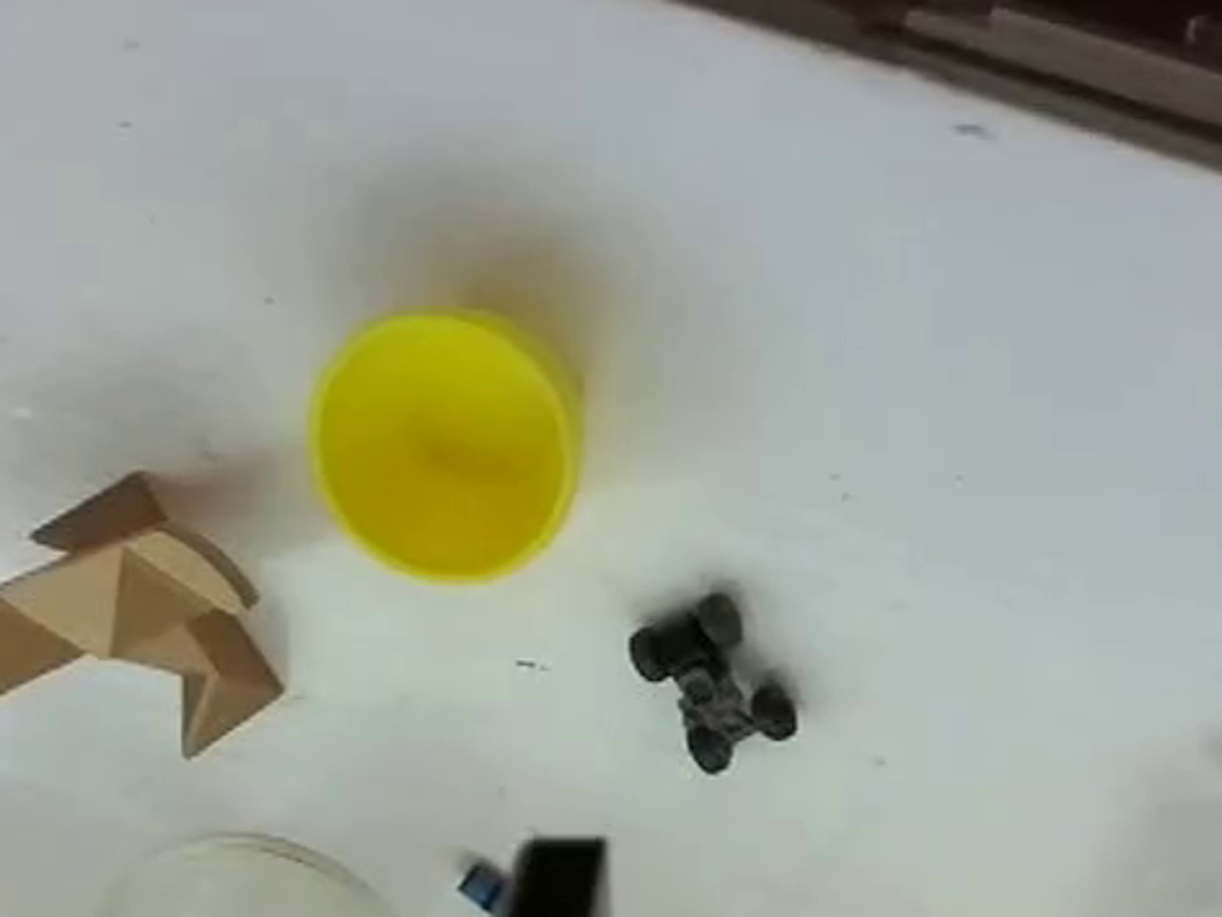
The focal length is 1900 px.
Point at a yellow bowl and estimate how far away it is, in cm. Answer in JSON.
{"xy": [444, 407], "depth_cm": 41.9}
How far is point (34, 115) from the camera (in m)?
0.42
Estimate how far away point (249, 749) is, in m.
0.48
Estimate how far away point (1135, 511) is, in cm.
41.9
